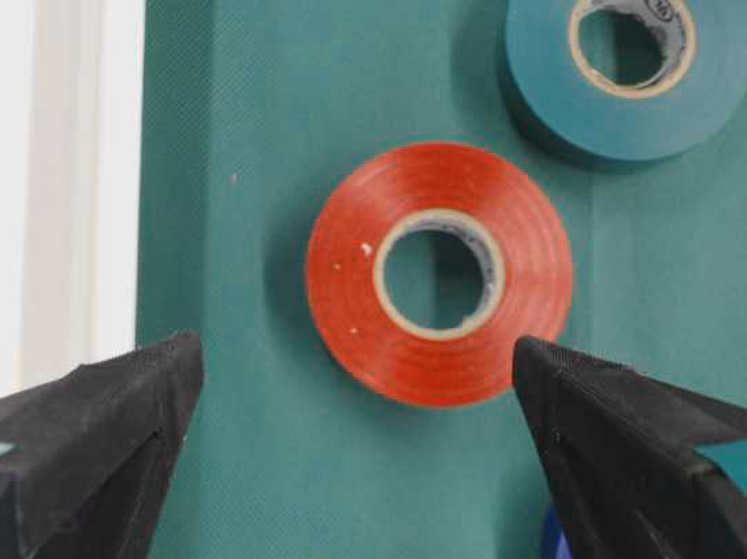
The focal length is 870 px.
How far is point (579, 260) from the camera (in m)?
0.262
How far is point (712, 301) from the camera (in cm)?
26.2
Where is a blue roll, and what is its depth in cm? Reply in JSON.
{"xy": [591, 119], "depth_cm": 24.8}
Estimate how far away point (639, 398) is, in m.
0.119
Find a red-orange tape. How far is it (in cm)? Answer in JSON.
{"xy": [452, 187], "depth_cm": 24.4}
